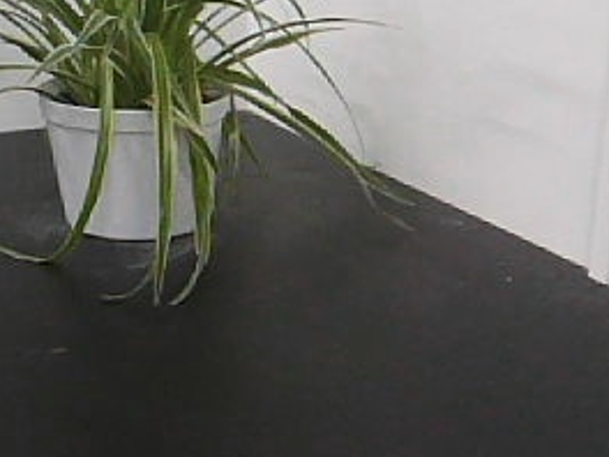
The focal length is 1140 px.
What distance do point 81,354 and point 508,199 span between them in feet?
1.61

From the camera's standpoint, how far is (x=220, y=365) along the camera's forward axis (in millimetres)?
846

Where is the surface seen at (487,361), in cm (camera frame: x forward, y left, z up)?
(85.8, -14.3, -10.3)

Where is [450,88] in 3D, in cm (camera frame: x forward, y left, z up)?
(120.8, -15.8, 15.1)

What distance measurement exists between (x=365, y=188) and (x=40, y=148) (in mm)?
399

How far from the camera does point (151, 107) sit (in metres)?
1.05

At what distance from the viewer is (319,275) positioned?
102.3cm

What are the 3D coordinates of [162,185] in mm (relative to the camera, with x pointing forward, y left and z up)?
(950, 116, 35)

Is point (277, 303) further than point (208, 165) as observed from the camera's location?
No

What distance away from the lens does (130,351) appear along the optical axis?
0.86m

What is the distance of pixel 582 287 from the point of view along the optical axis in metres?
1.01

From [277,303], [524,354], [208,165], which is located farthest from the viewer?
[208,165]

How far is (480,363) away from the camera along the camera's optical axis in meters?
0.85

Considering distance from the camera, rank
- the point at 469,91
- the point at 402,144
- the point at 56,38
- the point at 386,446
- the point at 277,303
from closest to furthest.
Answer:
the point at 386,446, the point at 277,303, the point at 56,38, the point at 469,91, the point at 402,144

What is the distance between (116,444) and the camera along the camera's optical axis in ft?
2.41

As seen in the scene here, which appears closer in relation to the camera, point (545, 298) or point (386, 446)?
point (386, 446)

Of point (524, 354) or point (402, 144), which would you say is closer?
point (524, 354)

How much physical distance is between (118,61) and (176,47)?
5.6 centimetres

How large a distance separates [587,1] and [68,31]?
0.49 meters

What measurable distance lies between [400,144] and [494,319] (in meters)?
0.42

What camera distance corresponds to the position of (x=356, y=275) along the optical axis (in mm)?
1024

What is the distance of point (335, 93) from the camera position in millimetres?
1416

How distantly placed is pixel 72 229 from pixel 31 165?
317 millimetres
